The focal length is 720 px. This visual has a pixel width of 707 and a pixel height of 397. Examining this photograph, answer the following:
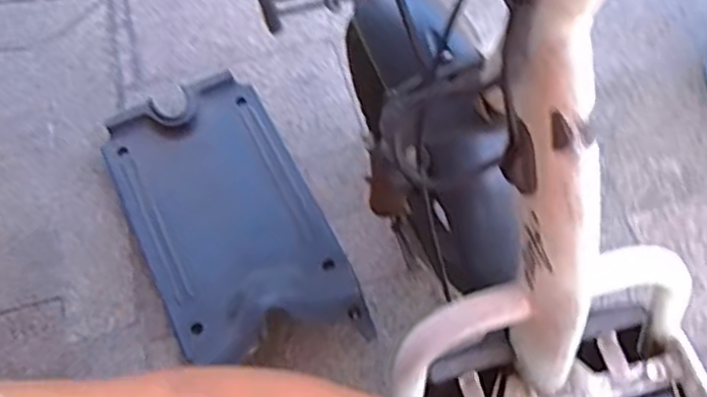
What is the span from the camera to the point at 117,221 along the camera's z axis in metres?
0.96

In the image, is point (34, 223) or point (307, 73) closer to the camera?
point (34, 223)

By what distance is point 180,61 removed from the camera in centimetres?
105.9

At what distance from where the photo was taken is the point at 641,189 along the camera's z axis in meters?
0.93

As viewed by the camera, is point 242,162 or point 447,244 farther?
point 242,162

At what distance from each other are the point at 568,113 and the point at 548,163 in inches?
1.41

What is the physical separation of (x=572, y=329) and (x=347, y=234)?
474 mm

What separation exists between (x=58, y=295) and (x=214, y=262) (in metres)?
0.20

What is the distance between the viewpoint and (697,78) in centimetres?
100.3

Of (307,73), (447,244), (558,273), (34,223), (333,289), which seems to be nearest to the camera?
(558,273)

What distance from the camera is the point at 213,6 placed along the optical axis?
3.587 feet

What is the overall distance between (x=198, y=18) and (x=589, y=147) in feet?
2.68

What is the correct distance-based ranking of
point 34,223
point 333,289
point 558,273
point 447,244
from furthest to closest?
1. point 34,223
2. point 333,289
3. point 447,244
4. point 558,273

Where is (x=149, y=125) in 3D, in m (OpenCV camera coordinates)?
(-0.276, -0.099, 0.977)

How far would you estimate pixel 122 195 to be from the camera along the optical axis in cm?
96.8

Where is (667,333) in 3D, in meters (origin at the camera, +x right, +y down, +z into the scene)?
(0.256, 0.110, 0.584)

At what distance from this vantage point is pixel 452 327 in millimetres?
499

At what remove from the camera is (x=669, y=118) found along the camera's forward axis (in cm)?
97.3

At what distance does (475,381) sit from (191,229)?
49.0 cm

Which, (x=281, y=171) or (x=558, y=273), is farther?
(x=281, y=171)

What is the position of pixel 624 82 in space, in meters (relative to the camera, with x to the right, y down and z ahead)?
(0.380, -0.163, 1.010)

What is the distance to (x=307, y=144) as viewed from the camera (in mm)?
997

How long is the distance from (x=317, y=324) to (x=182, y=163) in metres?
0.30
